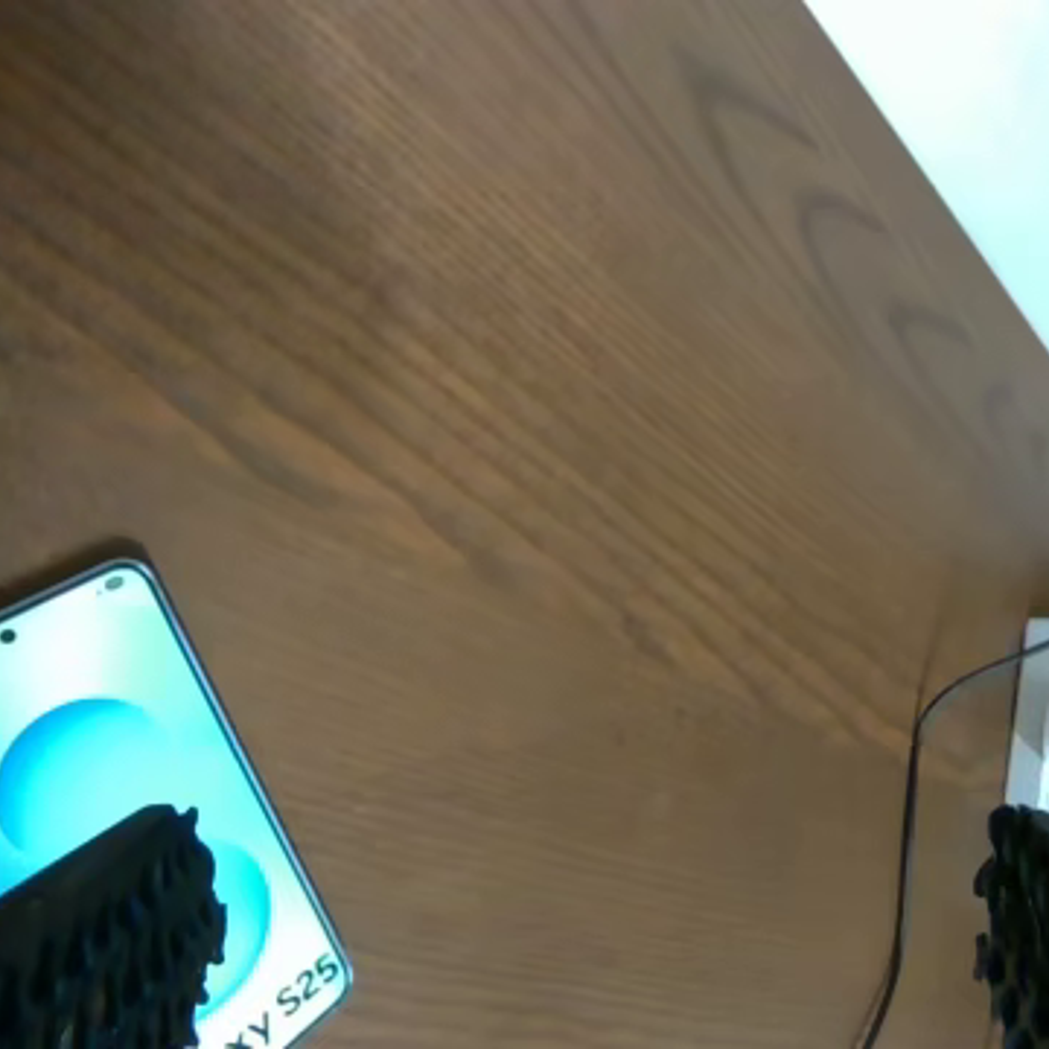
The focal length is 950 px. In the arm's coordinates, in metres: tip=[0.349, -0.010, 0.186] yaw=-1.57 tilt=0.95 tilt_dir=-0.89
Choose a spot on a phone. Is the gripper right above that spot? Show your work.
Phone: pixel (42, 727)
Where the gripper would land: (28, 707)
Offset right in the picture ≈ 0.003 m
Offset up in the picture ≈ -0.005 m
Picture right, in the arm's axes = (cos(yaw), sin(yaw)) = (cos(-1.57), sin(-1.57)) = (0.001, -1.000)
Picture up, in the arm's axes = (-sin(yaw), cos(yaw)) = (1.000, 0.001)
Move = offset right · picture right + offset up · picture up = 0.003 · (0.001, -1.000) + (-0.005) · (1.000, 0.001) = (-0.005, -0.003) m
New position = tip + move = (0.349, -0.010) + (-0.005, -0.003) = (0.344, -0.013) m
Length of the move = √((-0.005)² + (-0.003)²) = 0.006 m
Lined up (within 0.02 m)? 0.006 < 0.02, so yes
